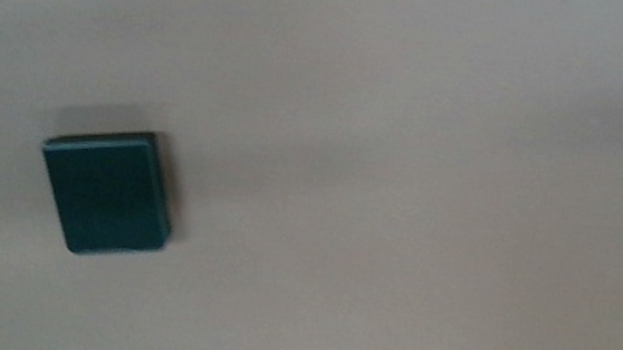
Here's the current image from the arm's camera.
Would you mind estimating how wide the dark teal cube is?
About 2.8 inches
